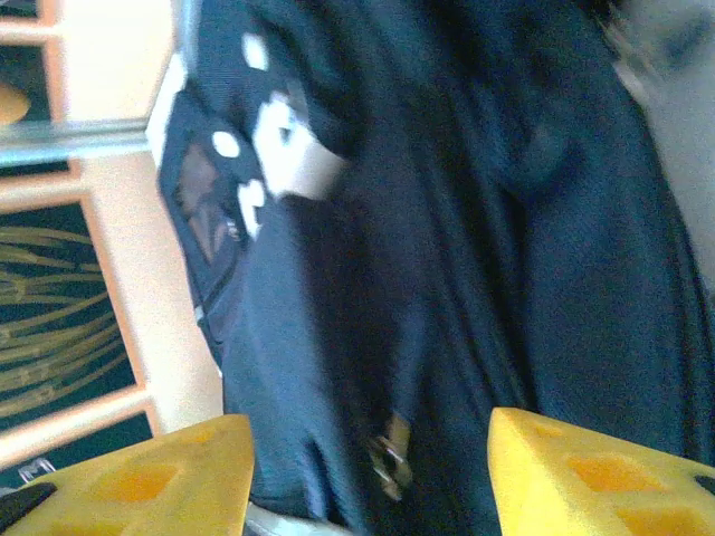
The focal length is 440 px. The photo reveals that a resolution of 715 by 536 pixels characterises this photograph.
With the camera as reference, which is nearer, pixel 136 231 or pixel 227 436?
pixel 227 436

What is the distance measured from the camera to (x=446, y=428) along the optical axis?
0.178m

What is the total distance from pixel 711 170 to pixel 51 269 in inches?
30.39

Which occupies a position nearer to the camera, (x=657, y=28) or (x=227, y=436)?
(x=227, y=436)

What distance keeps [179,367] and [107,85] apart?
43.6cm

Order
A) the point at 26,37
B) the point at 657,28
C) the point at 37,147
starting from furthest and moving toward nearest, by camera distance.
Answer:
the point at 37,147 > the point at 26,37 > the point at 657,28

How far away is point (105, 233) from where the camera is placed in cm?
69.7

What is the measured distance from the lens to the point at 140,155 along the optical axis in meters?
0.733

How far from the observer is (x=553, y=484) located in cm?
6.2

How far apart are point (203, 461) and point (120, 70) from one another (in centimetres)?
61.5

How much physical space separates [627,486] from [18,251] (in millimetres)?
785

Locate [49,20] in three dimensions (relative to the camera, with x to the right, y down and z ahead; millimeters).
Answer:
(-301, -247, 429)

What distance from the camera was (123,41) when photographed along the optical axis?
48.9cm

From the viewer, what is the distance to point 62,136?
0.656 m

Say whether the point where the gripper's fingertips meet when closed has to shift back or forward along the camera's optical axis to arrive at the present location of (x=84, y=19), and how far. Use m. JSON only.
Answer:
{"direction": "forward", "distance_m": 0.345}

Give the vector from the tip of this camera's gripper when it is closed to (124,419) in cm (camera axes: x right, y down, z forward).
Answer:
(-36.8, 19.6, 59.6)

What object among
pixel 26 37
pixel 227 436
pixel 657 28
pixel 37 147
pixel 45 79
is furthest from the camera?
pixel 37 147

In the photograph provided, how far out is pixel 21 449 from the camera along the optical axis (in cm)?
62.0

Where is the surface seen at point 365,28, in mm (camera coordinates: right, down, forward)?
(3, -89, 159)

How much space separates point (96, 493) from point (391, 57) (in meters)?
0.153

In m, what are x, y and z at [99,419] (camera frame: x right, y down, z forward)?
(-0.395, 0.225, 0.672)

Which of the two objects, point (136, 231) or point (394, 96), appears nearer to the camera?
point (394, 96)

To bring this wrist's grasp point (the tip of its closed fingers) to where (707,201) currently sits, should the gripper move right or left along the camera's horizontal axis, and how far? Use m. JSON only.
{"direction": "right", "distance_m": 0.104}

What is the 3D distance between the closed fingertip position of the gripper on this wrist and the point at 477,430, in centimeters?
10.0

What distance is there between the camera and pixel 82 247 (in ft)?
2.228

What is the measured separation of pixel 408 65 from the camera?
157 mm

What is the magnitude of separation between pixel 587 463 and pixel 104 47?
60.0 centimetres
